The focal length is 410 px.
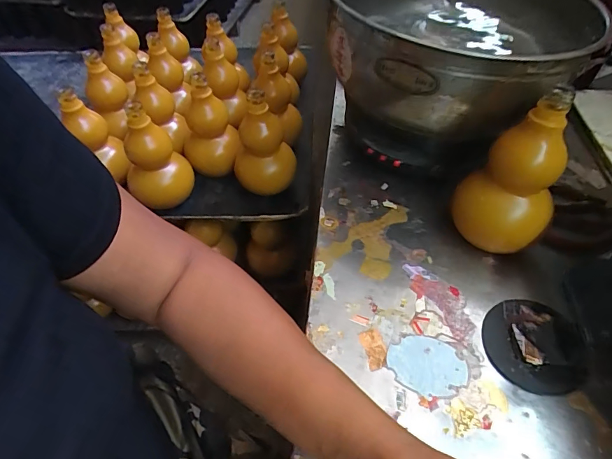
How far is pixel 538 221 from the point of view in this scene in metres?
0.411

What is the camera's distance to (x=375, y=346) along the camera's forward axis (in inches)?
15.08

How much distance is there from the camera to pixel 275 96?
665 millimetres

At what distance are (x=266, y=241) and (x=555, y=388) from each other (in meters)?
0.476

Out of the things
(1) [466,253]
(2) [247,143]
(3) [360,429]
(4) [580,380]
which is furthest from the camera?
(2) [247,143]

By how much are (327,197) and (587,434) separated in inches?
13.51

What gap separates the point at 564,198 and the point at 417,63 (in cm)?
28.3

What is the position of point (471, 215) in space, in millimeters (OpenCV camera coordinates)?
(178, -15, 440)

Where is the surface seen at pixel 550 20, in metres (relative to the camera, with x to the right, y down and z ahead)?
(0.302, -0.258, 0.504)

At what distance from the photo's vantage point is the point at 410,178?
0.519 m

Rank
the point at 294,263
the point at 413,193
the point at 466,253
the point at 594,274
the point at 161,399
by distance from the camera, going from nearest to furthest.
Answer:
1. the point at 594,274
2. the point at 161,399
3. the point at 466,253
4. the point at 413,193
5. the point at 294,263

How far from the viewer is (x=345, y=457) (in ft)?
0.782

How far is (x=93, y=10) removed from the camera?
1340 mm

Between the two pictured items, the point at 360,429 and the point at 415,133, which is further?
the point at 415,133

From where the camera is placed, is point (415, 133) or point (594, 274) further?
point (415, 133)

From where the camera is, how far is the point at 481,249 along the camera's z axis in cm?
45.1

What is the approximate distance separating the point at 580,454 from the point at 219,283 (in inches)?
12.76

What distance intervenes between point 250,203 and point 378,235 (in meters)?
0.289

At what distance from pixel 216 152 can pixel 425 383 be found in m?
0.482

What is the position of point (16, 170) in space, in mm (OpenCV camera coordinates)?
(-164, -33, 230)

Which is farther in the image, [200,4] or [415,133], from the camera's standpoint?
[200,4]

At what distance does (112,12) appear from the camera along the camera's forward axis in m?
0.781

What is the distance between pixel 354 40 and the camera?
402 millimetres
